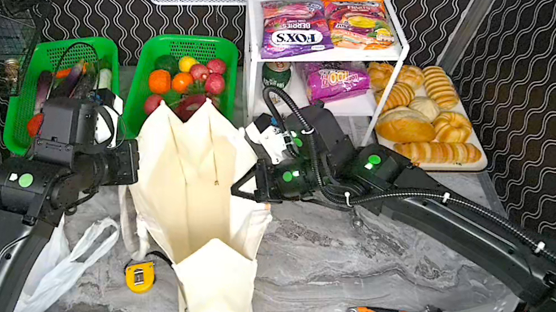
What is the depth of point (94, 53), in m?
1.187
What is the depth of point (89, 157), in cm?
56.6
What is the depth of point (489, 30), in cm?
105.8
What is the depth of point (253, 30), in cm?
80.0
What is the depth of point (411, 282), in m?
0.852
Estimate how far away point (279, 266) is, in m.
0.873
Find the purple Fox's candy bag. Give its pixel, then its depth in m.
(287, 27), 0.794 m
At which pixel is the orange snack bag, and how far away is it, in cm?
(363, 24), 79.5 cm
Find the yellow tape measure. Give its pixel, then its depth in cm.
(140, 277), 83.9 cm
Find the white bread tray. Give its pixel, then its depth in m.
(478, 166), 1.013 m
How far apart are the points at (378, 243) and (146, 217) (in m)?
0.545
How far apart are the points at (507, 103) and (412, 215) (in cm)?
66.3
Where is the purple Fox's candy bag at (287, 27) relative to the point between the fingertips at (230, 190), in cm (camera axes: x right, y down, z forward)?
11.0, -29.8, 7.5
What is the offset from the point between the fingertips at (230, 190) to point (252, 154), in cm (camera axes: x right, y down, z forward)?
3.7, -6.5, -0.9
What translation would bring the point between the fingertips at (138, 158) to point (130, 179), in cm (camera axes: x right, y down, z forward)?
1.0, 2.0, -10.7
